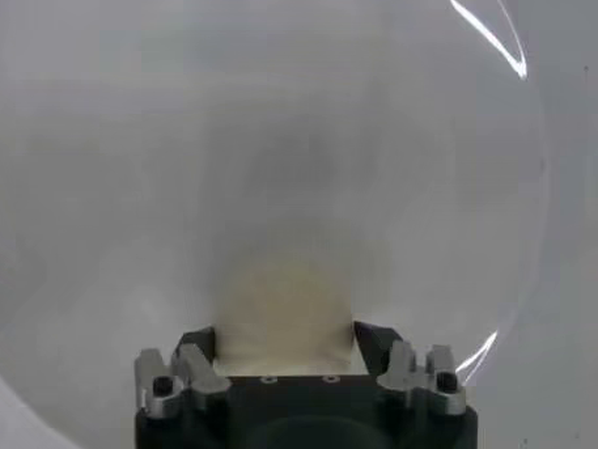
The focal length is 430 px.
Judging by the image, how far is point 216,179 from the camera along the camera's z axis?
22.6 centimetres

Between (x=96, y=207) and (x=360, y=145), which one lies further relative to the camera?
(x=360, y=145)

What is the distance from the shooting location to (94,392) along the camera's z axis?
211 millimetres

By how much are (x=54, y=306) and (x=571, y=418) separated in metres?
0.337

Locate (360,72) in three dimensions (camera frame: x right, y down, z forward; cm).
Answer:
(3.3, -8.3, 24.2)

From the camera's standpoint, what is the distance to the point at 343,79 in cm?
24.0

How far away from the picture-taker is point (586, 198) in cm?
29.6

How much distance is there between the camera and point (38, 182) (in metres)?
0.199

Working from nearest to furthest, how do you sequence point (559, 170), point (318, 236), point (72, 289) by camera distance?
point (72, 289) < point (318, 236) < point (559, 170)

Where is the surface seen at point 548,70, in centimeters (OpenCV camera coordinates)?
(15.6, -9.7, 28.2)

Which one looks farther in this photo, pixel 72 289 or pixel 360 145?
pixel 360 145

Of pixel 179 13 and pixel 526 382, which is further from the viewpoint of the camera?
pixel 526 382

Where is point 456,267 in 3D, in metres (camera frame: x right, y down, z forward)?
(0.093, 0.026, 0.264)

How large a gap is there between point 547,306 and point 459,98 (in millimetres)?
150

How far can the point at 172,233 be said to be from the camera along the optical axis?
0.725ft

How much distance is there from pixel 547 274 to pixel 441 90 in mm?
141

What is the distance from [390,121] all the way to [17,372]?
0.234 m

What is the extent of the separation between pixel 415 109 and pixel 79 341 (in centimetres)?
22.0

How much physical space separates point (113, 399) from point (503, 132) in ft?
0.856

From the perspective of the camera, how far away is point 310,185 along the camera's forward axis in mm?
240

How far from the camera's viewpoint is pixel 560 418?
30.1cm

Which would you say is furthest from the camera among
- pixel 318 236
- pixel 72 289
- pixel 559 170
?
pixel 559 170

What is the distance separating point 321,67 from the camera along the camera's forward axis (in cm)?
23.7
